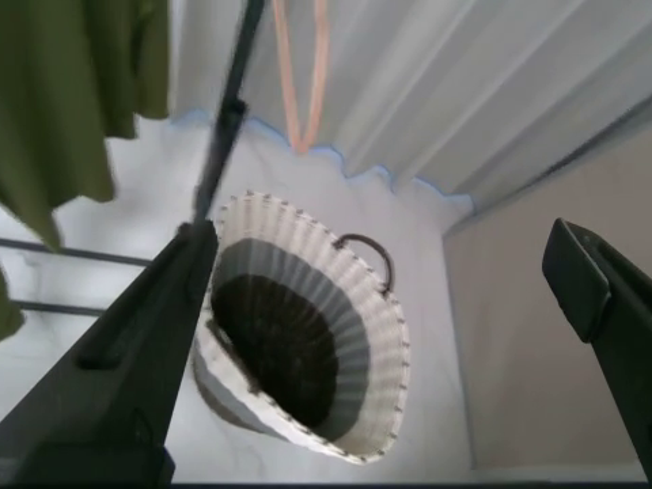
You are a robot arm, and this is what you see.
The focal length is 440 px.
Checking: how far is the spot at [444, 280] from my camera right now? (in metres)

Close to 1.539 m.

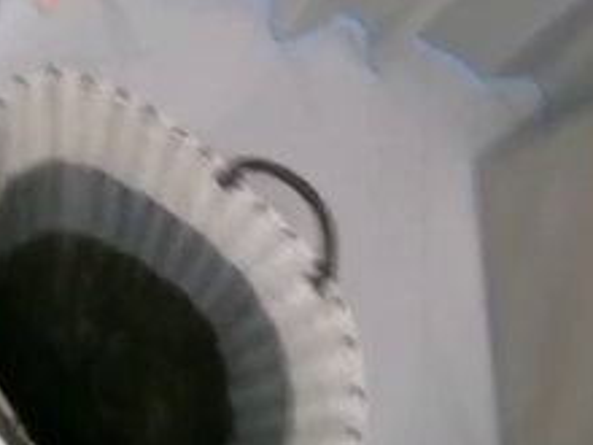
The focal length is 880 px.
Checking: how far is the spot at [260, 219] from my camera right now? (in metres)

Close to 0.871 m.

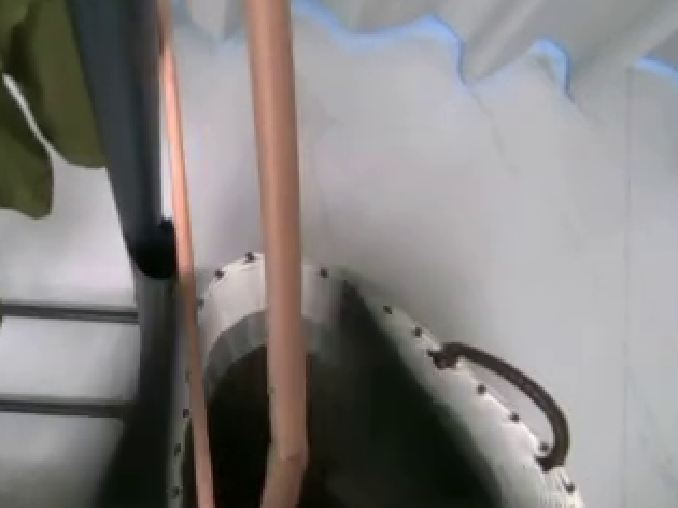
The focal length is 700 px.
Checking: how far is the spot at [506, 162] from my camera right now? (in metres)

Close to 1.259 m.

